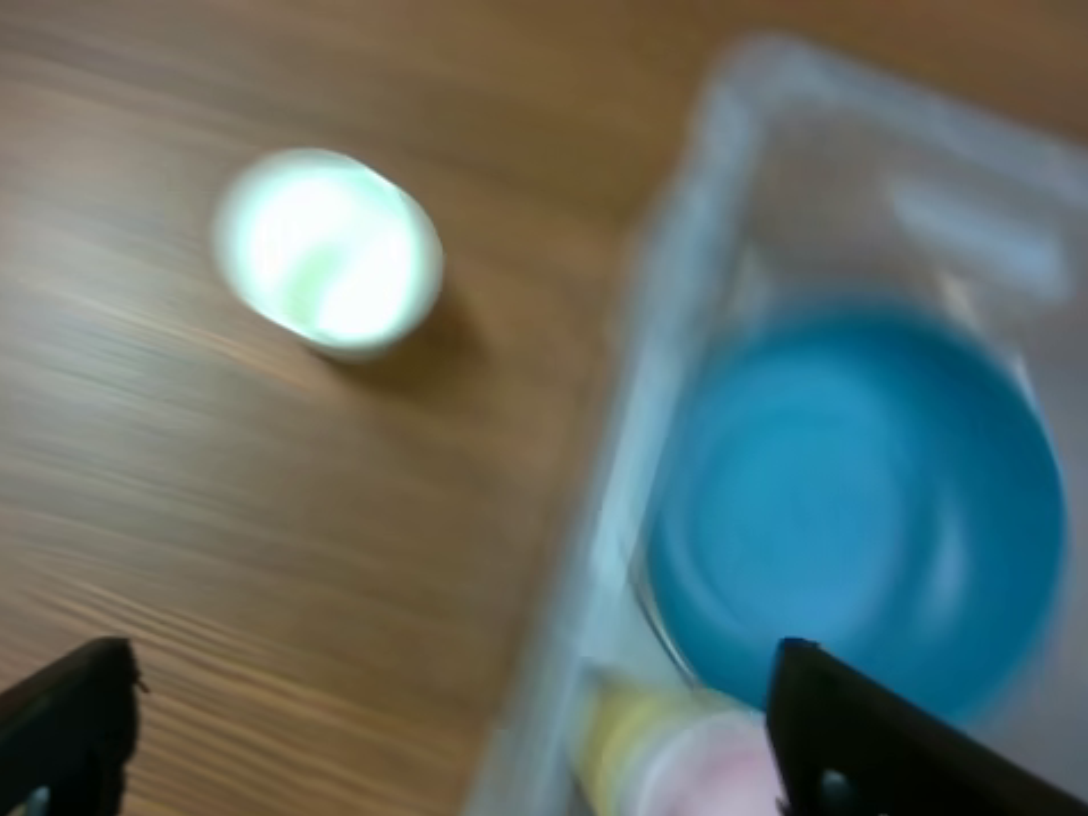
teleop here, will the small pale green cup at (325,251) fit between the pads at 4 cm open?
No
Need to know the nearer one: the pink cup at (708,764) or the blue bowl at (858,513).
The pink cup
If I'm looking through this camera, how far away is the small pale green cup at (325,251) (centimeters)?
30.6 cm
